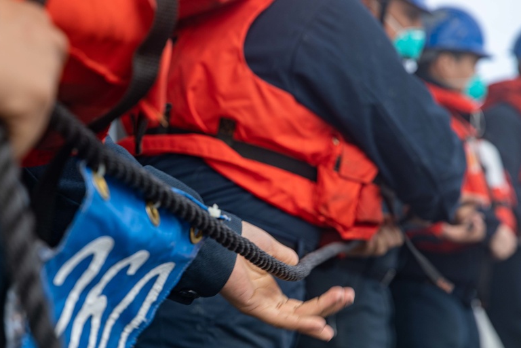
- the orange life vest at (473, 170) z-depth (metres): 3.21
- distance between the surface at (39, 46) and the orange life vest at (473, 170) (metres): 2.18
- the blue fabric tag depth from viewpoint (metres): 1.43
- lens-to-blue hard hat at (454, 32) distance (metres): 3.60
- the surface at (17, 5) depth value (metres): 1.25
- sensor-to-surface at (388, 128) distance (metres): 2.12
